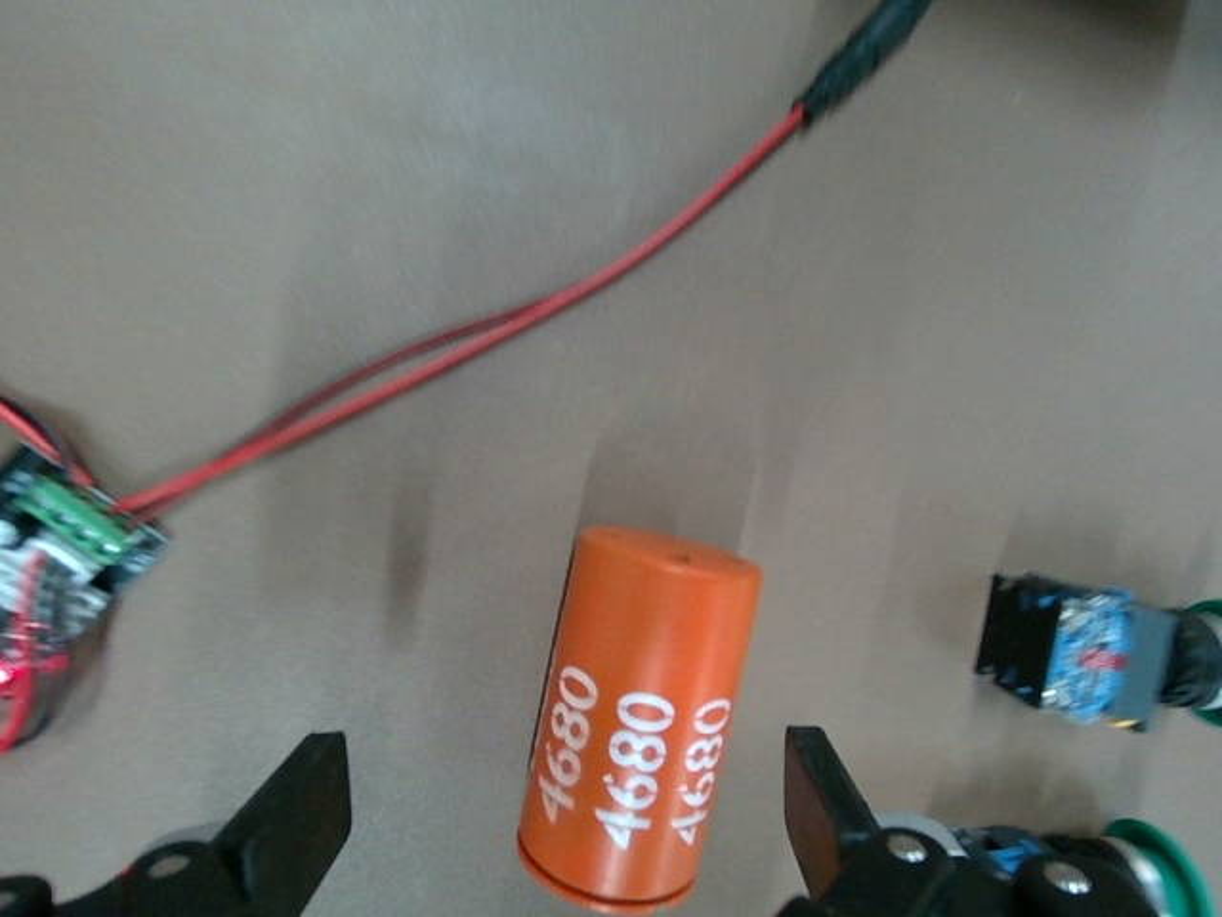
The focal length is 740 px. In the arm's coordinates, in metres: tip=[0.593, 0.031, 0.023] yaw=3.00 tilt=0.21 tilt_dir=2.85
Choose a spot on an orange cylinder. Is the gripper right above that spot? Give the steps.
Orange cylinder: at (640, 734)
Where the gripper would land: (570, 746)
Offset right in the image: about 0.015 m
Offset up in the image: about 0.004 m
Image right, in the arm's axes = (cos(yaw), sin(yaw)) = (cos(3.00), sin(3.00)) = (-0.990, 0.141)
Image up, in the arm's axes = (-sin(yaw), cos(yaw)) = (-0.141, -0.990)
Move = offset right * image right + offset up * image up = 0.015 * (-0.990, 0.141) + 0.004 * (-0.141, -0.990) = (-0.015, -0.002) m
Goal = tip + move = (0.593, 0.031) + (-0.015, -0.002) = (0.578, 0.029) m
Length of the move = sqrt((-0.015)^2 + (-0.002)^2) = 0.015 m
Lined up (within 0.02 m)? 0.015 < 0.02, so yes
